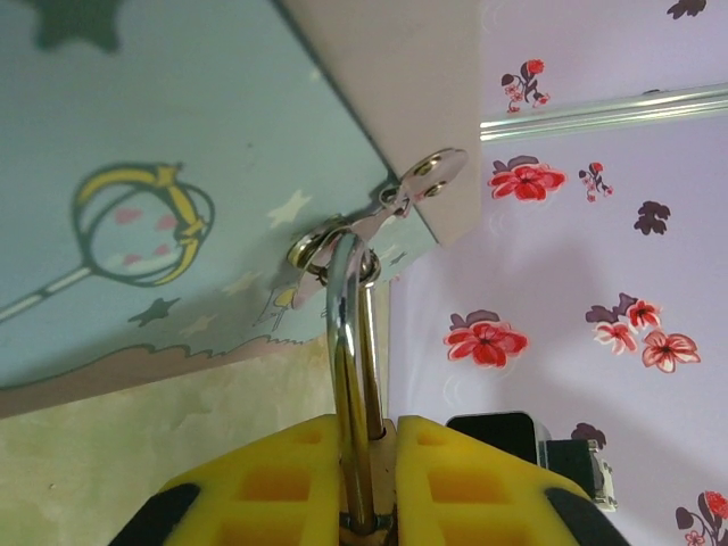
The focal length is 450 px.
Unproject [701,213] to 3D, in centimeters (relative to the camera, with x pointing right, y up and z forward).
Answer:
(49.7, 8.8, 65.2)

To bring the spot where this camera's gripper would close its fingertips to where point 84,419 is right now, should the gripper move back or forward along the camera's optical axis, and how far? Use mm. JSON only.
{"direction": "forward", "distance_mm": 53}

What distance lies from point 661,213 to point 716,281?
0.12 meters

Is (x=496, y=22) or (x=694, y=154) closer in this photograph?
(x=496, y=22)

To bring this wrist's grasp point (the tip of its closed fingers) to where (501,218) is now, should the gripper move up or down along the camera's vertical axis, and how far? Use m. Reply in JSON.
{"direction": "up", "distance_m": 0.117}

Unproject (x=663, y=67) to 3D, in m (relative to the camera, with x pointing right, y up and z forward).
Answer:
(0.439, 0.300, 0.648)

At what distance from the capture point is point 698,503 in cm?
54.1

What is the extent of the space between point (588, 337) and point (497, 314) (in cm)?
12.9

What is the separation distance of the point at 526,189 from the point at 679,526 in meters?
0.50

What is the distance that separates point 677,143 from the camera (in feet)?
2.27

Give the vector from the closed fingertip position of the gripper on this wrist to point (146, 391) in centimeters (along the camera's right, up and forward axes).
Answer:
(-8.8, -1.8, 8.1)

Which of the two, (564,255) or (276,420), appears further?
(564,255)

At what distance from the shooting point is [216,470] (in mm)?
68

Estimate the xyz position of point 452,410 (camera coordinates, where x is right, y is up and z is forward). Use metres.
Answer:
(0.127, -0.199, 0.645)

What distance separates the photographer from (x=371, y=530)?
70 millimetres

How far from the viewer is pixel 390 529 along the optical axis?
0.231 feet

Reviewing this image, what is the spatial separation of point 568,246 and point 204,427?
2.045 feet

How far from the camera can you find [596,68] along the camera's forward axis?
2.150 feet

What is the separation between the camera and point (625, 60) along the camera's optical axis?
0.64 m

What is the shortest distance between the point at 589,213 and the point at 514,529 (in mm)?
727

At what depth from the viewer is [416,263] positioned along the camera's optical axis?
0.73m

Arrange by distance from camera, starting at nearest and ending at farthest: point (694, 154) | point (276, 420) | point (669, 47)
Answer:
point (276, 420) < point (669, 47) < point (694, 154)

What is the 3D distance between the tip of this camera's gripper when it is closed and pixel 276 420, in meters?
0.21

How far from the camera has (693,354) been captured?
0.60m

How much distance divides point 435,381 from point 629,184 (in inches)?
16.92

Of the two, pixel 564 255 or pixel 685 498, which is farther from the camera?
pixel 564 255

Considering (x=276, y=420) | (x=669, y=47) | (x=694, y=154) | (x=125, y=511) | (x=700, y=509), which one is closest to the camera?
(x=125, y=511)
